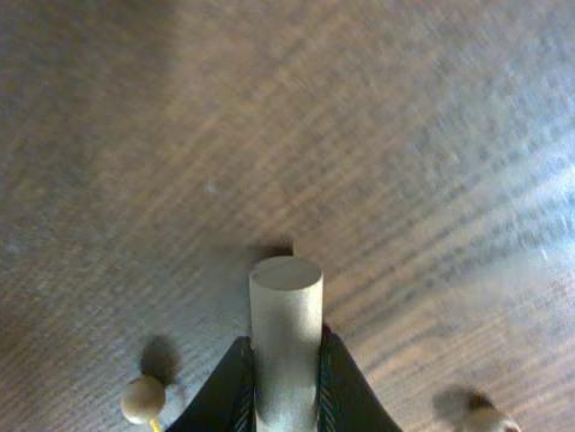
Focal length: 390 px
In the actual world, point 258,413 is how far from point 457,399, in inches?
approx. 2.0 in
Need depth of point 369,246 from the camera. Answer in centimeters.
approx. 9.0 cm
